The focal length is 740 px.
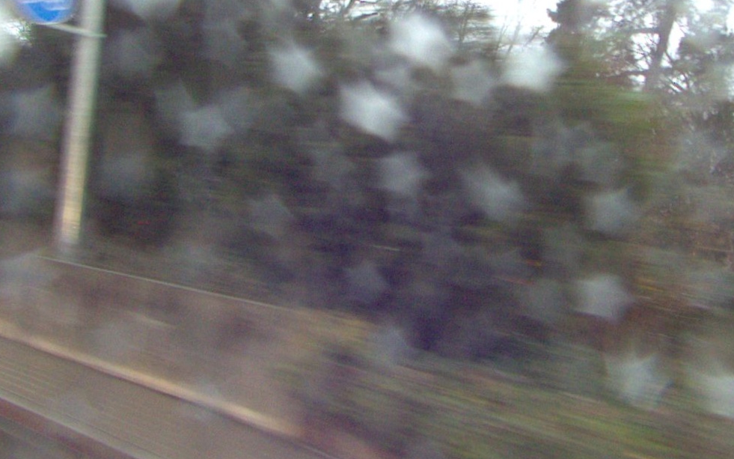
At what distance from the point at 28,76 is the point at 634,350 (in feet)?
29.1

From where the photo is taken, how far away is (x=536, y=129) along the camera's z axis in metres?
5.62

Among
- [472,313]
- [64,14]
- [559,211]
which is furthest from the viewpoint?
[64,14]

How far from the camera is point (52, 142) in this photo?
31.4ft

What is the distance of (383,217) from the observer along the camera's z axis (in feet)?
19.6

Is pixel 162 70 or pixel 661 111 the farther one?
pixel 162 70

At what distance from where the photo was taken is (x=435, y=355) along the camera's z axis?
6048 millimetres

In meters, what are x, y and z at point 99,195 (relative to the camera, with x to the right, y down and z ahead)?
(-3.26, -0.40, 9.17)

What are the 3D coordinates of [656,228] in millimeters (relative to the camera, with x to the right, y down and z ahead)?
(2680, -12, 6739)

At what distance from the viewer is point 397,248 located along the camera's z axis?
19.5 feet

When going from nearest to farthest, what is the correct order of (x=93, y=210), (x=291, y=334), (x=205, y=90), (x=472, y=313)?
(x=291, y=334), (x=472, y=313), (x=93, y=210), (x=205, y=90)

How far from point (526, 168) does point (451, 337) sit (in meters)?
1.45

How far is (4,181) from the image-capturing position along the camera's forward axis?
11.6m

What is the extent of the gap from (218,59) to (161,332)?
487cm

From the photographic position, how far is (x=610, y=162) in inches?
228

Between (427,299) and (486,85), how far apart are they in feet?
5.56

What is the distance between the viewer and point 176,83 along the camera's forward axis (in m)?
10.5

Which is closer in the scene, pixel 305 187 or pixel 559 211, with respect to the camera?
pixel 559 211

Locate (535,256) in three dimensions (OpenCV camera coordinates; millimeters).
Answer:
(1322, 205, 5726)

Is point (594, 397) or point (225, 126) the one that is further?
point (225, 126)

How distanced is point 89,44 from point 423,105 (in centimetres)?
397

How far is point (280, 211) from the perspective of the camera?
21.6 feet

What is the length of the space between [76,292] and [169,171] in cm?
265
